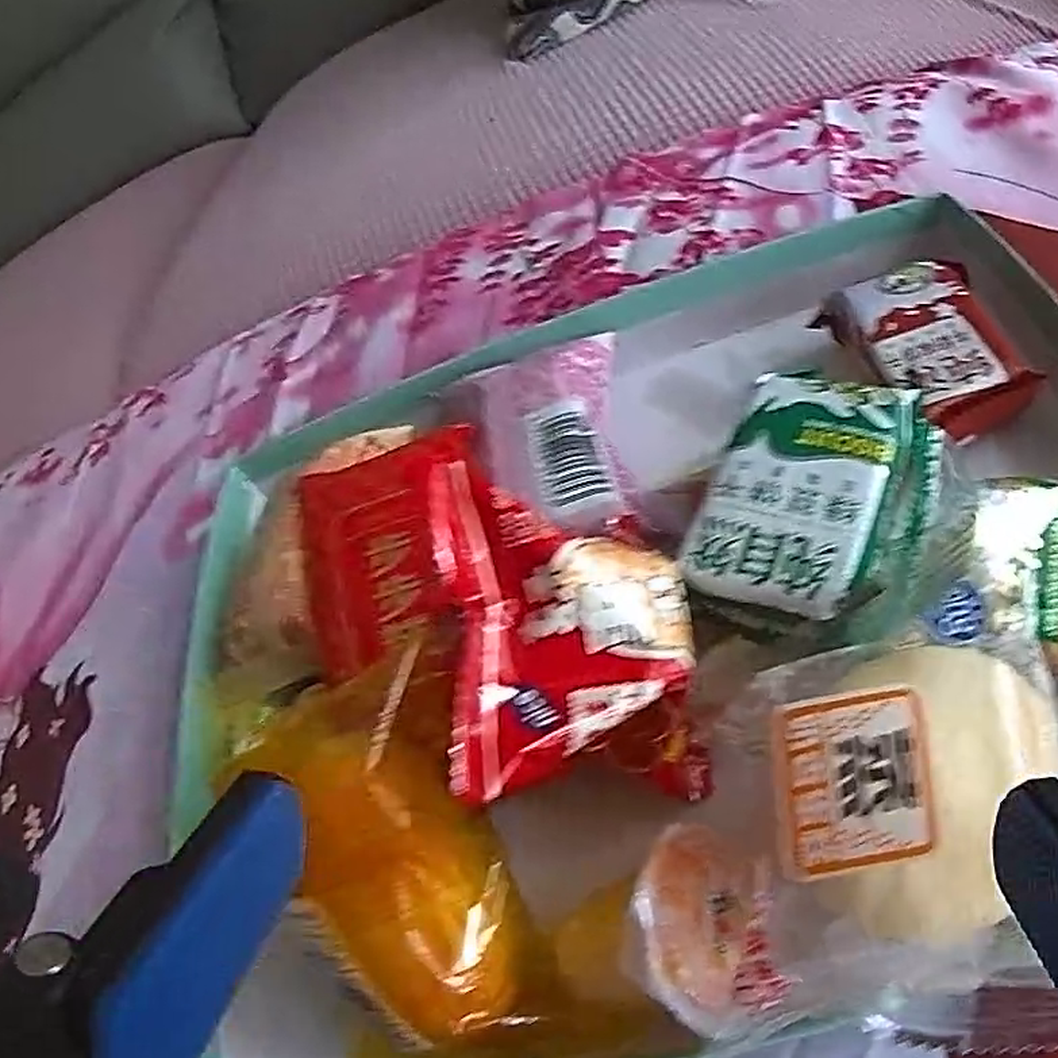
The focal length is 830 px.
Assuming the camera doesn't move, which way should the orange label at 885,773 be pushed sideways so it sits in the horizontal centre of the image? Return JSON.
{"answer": "left"}
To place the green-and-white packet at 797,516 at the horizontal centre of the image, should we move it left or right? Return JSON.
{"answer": "left"}
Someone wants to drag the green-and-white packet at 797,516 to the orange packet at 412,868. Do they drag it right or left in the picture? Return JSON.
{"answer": "left"}
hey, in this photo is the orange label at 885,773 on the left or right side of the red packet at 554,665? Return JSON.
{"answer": "right"}
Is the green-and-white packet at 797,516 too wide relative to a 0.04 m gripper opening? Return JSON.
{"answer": true}
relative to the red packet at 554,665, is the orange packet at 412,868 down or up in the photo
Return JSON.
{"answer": "down"}
